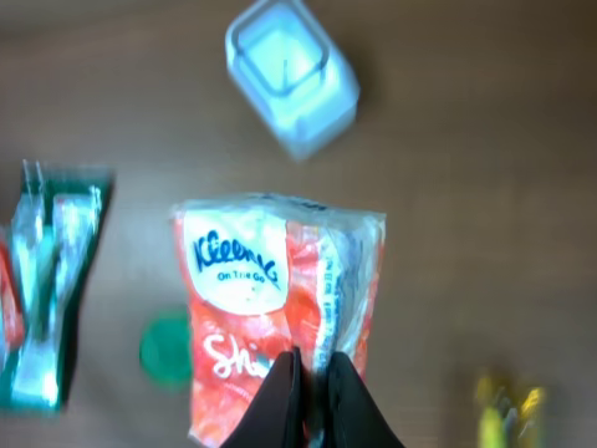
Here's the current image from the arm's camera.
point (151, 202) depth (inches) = 20
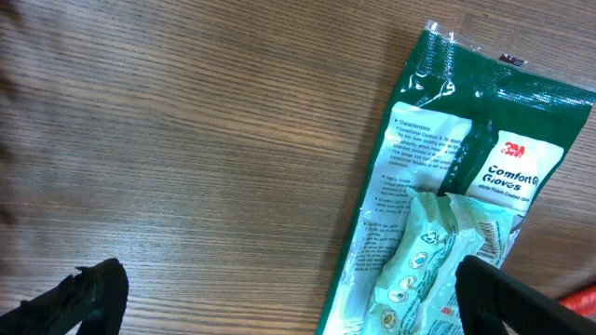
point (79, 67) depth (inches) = 6
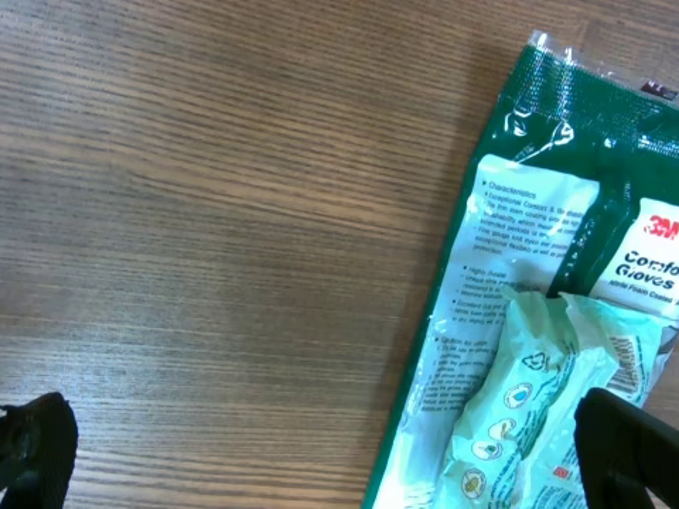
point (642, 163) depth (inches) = 7
